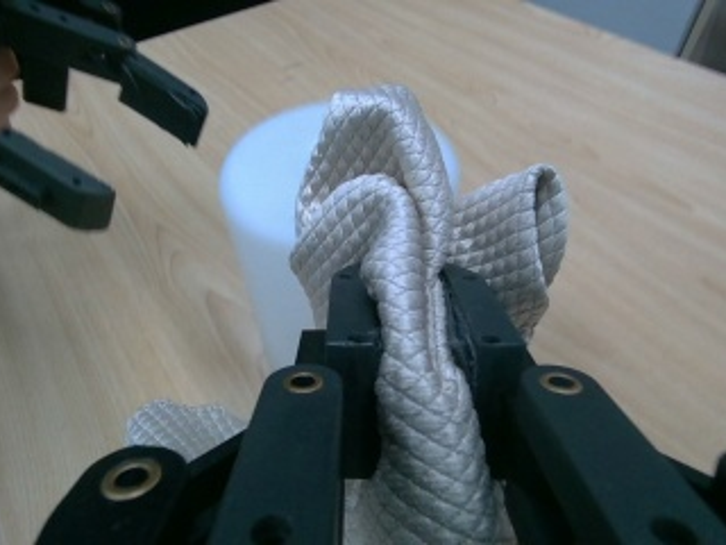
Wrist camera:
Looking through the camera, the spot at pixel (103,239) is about 0.319 meters away.
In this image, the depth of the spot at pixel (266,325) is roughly 0.189 meters.
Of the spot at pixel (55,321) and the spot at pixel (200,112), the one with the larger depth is the spot at pixel (55,321).
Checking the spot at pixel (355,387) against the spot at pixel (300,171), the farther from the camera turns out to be the spot at pixel (300,171).
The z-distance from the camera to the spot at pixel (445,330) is 0.086 meters.
